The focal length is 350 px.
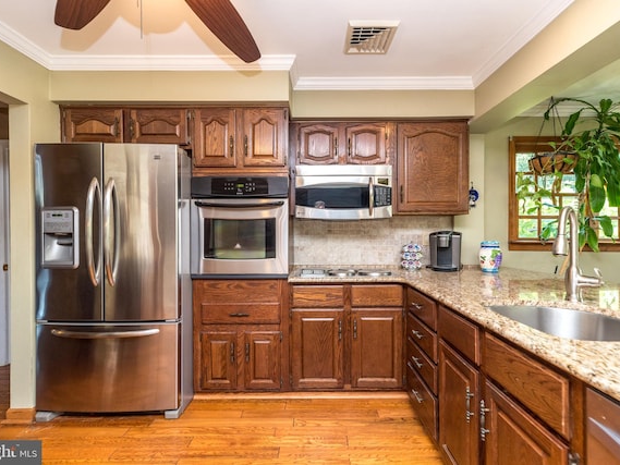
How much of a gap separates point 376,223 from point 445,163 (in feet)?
2.57

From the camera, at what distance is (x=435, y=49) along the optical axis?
2324 millimetres

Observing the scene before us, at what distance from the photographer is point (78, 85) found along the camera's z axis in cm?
251

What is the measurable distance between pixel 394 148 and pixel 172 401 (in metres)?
2.49

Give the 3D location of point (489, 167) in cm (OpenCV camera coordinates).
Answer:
(178, -65, 340)

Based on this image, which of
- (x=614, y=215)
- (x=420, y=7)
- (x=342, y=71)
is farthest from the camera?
(x=614, y=215)

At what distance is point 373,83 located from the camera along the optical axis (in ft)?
9.08

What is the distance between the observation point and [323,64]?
2544 millimetres

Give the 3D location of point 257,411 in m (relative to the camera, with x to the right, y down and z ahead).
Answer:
(-0.36, 1.24, 2.41)

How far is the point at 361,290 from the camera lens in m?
2.58

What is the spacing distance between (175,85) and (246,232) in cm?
117

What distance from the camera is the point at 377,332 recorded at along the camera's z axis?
2.57 m

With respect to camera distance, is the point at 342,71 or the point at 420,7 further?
the point at 342,71

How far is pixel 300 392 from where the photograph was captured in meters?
2.59

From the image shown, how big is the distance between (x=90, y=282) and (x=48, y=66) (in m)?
1.57

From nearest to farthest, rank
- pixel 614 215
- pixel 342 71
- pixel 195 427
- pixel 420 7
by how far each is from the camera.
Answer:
pixel 420 7, pixel 195 427, pixel 342 71, pixel 614 215

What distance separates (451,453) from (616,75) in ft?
9.46

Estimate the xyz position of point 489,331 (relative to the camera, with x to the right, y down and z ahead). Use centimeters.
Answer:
(69, 38, 133)

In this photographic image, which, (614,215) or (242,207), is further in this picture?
(614,215)

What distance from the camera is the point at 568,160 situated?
8.94 ft

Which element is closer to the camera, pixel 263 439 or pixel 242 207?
pixel 263 439

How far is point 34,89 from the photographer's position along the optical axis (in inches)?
93.2

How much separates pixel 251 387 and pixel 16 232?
190 centimetres
